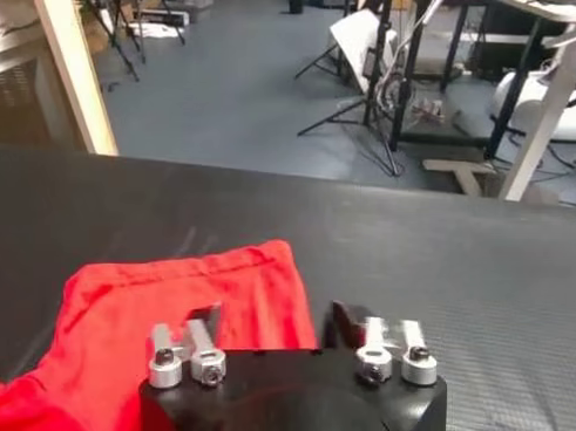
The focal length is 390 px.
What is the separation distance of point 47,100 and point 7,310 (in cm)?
92.4

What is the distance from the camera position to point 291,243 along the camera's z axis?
27.4 centimetres

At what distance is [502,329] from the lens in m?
0.224

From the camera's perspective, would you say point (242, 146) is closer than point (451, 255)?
No

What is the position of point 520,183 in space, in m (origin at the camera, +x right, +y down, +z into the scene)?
(0.795, -0.110, 1.377)

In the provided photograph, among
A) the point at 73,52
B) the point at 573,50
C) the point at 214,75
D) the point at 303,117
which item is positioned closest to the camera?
the point at 73,52

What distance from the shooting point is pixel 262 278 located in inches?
9.97

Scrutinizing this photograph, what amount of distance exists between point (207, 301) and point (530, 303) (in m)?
0.197

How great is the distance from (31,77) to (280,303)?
977 millimetres

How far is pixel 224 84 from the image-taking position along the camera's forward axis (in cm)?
283.1

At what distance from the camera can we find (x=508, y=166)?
192.1cm

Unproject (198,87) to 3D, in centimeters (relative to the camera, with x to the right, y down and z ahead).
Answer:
(-65.1, -93.3, 278.0)

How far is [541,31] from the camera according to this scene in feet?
5.489

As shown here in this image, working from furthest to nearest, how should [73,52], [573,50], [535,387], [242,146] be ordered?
[242,146]
[573,50]
[73,52]
[535,387]

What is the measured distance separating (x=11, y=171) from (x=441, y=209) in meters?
0.378

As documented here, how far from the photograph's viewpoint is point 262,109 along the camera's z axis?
8.082 ft

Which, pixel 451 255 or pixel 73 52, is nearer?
pixel 451 255

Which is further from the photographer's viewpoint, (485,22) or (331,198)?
(485,22)

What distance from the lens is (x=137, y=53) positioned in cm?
341.2

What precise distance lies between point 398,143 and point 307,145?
0.478m

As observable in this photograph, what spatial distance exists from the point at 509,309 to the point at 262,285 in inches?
5.84

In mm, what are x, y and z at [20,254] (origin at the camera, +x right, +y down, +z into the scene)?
(-186, 27, 254)

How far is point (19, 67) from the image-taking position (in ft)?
2.837
